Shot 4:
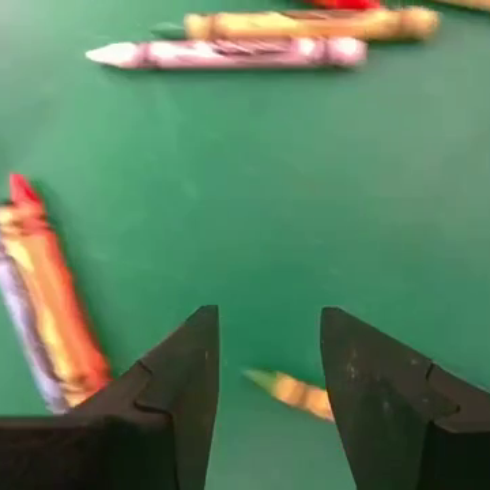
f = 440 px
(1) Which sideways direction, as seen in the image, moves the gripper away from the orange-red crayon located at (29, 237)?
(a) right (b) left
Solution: a
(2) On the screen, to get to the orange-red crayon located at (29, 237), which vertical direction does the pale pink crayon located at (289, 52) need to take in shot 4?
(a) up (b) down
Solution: b
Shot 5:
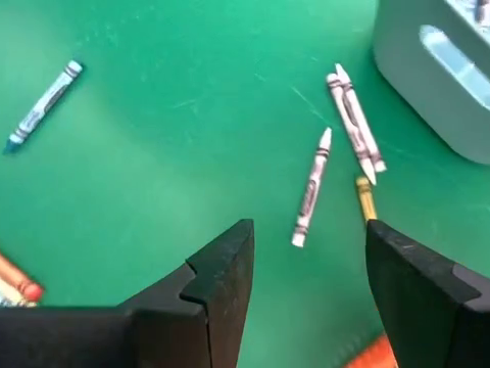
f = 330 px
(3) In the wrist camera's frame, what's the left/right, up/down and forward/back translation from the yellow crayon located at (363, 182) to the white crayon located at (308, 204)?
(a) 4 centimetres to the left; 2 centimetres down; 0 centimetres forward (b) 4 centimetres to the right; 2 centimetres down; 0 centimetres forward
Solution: a
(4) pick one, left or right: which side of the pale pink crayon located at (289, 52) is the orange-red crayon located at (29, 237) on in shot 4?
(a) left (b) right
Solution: a
